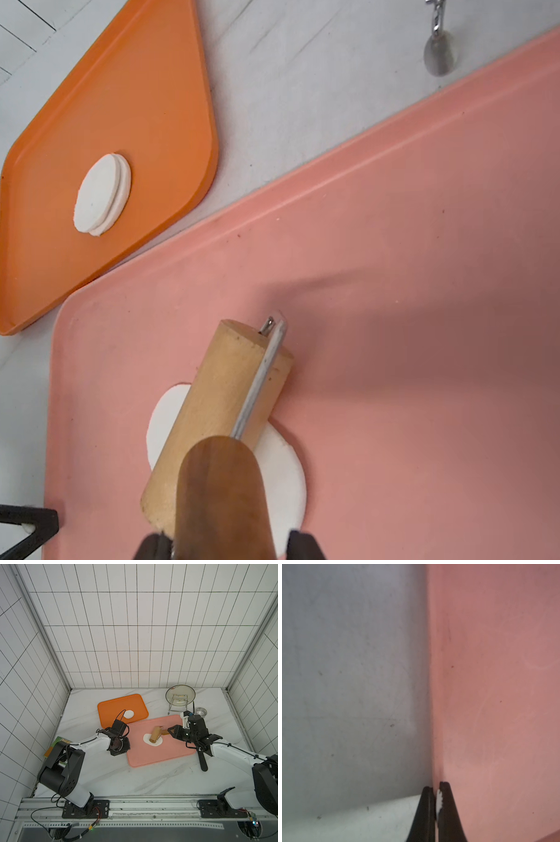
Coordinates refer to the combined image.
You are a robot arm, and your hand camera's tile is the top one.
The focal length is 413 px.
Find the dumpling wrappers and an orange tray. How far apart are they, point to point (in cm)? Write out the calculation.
Dumpling wrappers: at (101, 193), depth ≈ 31.5 cm
Orange tray: at (143, 80), depth ≈ 32.3 cm
Difference in the image plane ≈ 9.0 cm
Depth difference = 32.3 - 31.5 = 0.8 cm
Distance = √(difference in the image plane² + depth difference²) = √(9.0² + 0.8²) = 9.0 cm
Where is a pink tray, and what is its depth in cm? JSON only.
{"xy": [552, 334], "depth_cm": 13.9}
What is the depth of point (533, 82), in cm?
15.4
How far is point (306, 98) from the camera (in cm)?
22.0
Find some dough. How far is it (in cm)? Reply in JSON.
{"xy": [286, 481], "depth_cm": 18.8}
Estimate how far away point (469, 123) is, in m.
0.166
